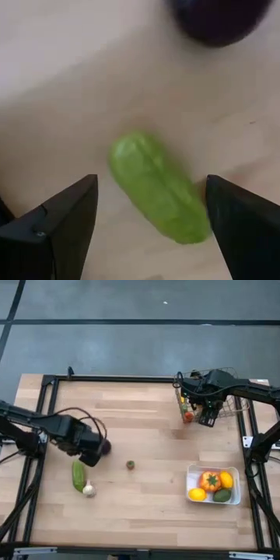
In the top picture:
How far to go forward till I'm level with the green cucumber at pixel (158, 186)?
7.6 cm or so.
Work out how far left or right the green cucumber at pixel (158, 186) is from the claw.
1.8 cm to the right or so.
